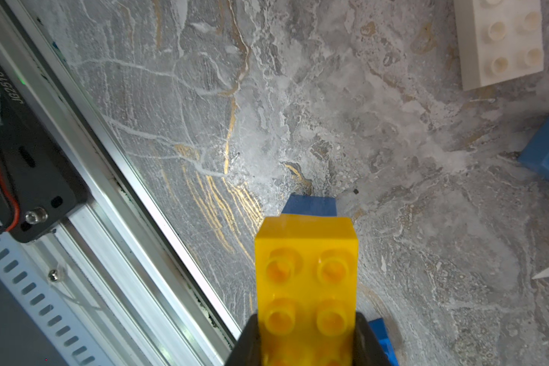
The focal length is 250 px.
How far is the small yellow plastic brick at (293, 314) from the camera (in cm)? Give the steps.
Physical size ~ 2.9 cm
Endpoints: (258, 314), (354, 314)
Size in the image = 354 - 258 = 96 px
Depth = focal length * physical size / size in the image = 250 * 2.9 / 96 = 7.6 cm
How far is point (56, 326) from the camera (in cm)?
21.7
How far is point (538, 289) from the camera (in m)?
0.180
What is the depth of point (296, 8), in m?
0.154
